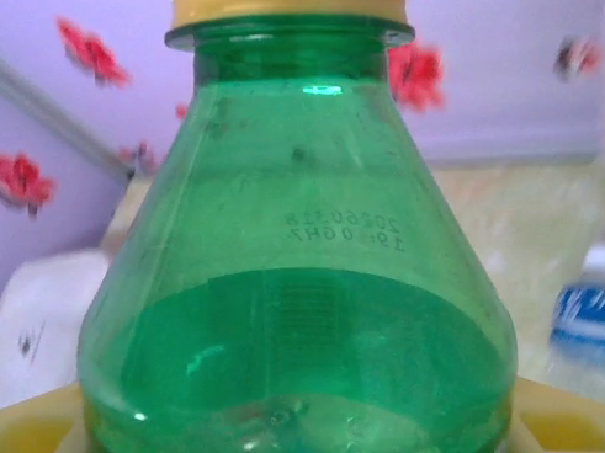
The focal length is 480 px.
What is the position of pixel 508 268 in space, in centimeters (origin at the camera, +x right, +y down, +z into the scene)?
(19.7, 4.0, 46.7)

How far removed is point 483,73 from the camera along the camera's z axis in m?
0.47

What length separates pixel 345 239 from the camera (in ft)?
0.20

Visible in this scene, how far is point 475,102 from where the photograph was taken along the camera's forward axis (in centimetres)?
50.8

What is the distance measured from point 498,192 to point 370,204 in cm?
48.9

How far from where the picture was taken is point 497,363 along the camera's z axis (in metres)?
0.07

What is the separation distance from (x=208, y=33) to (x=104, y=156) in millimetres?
883

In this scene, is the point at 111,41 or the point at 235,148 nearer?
the point at 235,148

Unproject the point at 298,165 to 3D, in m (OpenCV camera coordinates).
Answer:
(-0.001, -0.008, 0.065)

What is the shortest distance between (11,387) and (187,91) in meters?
0.44

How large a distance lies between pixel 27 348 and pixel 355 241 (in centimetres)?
68.8

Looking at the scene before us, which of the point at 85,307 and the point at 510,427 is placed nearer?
the point at 510,427

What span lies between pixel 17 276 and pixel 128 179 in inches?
10.95

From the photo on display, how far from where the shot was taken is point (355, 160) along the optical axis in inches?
2.61

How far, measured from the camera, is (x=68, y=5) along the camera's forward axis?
55.7 cm

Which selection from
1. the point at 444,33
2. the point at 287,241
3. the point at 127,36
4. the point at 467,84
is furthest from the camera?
the point at 127,36

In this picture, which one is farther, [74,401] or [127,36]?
[127,36]

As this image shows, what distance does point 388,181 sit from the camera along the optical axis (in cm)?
6.7

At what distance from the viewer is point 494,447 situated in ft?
0.21

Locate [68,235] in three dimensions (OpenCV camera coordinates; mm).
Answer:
(-417, 16, 840)

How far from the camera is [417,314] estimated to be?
0.06 metres

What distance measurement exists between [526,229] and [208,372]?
0.48m

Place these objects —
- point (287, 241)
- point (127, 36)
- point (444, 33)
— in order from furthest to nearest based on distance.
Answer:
point (127, 36) > point (444, 33) > point (287, 241)
